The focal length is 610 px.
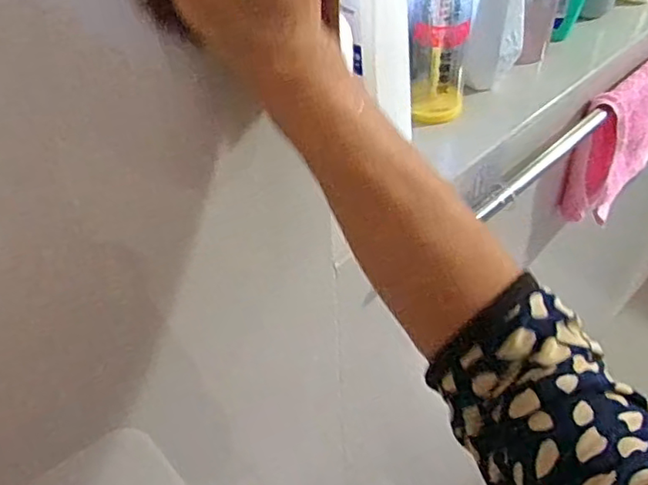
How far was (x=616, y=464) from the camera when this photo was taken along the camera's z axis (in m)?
0.25

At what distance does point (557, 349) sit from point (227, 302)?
1.12m

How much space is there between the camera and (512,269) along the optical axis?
0.989ft

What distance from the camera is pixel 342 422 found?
4.361 feet

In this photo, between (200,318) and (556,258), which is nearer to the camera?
(200,318)

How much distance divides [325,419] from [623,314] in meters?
0.96

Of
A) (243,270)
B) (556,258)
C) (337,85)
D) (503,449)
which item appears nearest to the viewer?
(337,85)

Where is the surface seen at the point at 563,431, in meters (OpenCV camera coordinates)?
(0.104, 0.081, 0.267)

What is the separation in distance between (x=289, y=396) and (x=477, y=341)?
1107 mm

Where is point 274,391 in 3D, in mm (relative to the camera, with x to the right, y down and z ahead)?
(-105, 319, 1366)

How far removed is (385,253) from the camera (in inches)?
11.68

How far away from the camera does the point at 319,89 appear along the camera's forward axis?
0.25 m

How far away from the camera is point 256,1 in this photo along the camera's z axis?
0.21 meters

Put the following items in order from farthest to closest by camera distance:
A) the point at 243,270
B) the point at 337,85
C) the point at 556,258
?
1. the point at 556,258
2. the point at 243,270
3. the point at 337,85

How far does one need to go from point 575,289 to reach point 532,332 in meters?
1.63

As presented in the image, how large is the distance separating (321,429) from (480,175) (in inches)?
36.67

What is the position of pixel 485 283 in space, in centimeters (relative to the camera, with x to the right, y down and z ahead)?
(7.8, 2.0, 29.4)

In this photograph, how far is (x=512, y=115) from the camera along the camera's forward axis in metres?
0.65

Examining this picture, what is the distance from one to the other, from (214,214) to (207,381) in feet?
1.21

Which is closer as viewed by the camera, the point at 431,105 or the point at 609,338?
the point at 431,105

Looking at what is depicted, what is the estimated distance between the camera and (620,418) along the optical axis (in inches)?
10.53

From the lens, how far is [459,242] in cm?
29.3

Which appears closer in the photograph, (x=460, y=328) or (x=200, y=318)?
(x=460, y=328)
